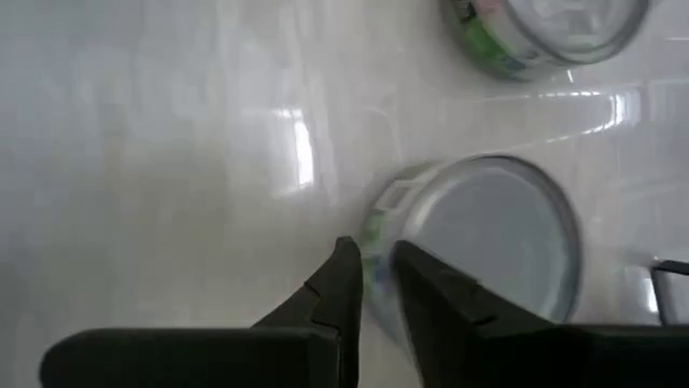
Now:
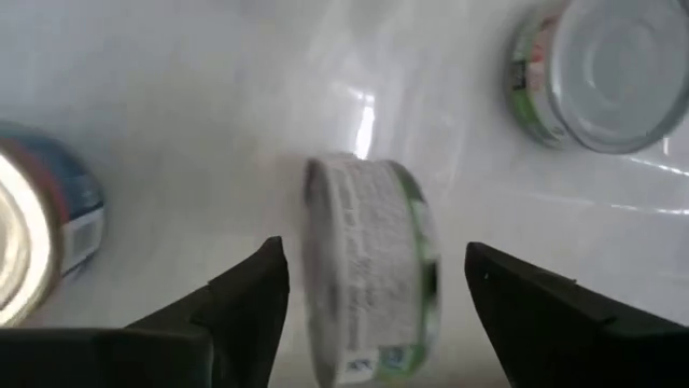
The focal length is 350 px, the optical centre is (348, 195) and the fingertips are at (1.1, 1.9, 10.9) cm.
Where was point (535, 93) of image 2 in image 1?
[492, 15]
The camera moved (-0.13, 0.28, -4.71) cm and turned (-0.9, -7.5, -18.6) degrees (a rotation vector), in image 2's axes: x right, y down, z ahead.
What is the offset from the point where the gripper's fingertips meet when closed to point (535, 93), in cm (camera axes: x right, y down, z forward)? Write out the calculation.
Same point in image 1: (492, 15)
Lens distortion: small
With the camera's turn undone = (492, 15) rotated by (0.9, 7.5, 18.6) degrees = (607, 62)
Disparity in x = 607 - 535 = 72 px
Pixels from centre = 607 - 348 = 259 px
Depth = (focal length * move right - pixels from centre * move ahead) / disparity = (350 * (-0.13) - 259 * (-4.71)) / 72 = (-45.5 - (-1219.89)) / 72 = 1174.39 / 72 = 16.3 cm
Right of the camera = (x - centre x) * depth / focal length = (535 - 348) * 16.3 / 350 = 8.7 cm
Down from the camera = (y - centre y) * depth / focal length = (93 - 195) * 16.3 / 350 = -4.8 cm
Offset = (right, down, depth) - fingertips = (8.7, -4.8, 16.3) - (1.1, 1.9, 10.9) = (7.6, -6.7, 5.4) cm
Between the fingers? no
